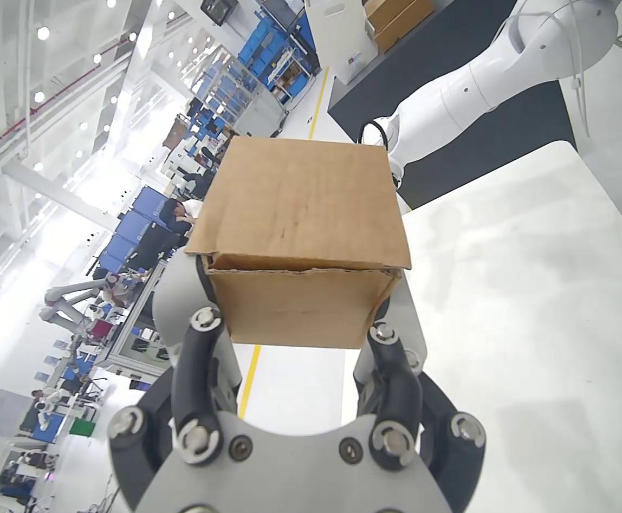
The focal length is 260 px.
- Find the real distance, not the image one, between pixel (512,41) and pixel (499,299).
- 42 cm.
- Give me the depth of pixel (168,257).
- 317 cm.
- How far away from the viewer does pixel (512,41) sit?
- 36 cm.
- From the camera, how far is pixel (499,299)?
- 51 cm.
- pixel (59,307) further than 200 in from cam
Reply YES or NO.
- NO.
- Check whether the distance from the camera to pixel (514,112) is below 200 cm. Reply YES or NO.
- YES.
